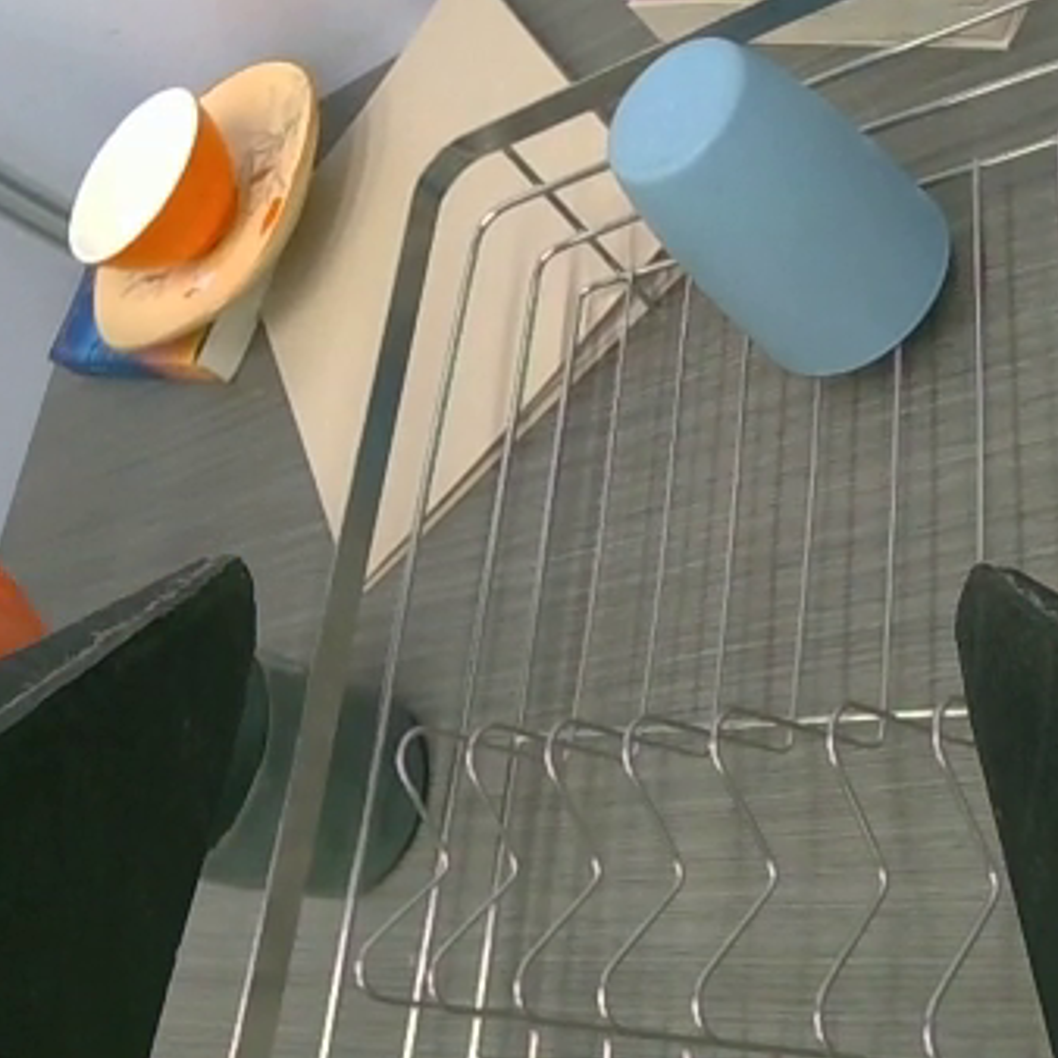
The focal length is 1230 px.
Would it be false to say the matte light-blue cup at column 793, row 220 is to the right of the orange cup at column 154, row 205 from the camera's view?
no

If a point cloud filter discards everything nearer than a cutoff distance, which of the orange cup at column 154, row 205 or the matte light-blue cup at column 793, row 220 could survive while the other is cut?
the orange cup

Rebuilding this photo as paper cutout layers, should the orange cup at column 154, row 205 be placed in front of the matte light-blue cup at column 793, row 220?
no

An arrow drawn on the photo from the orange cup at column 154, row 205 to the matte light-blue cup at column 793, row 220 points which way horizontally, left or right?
right

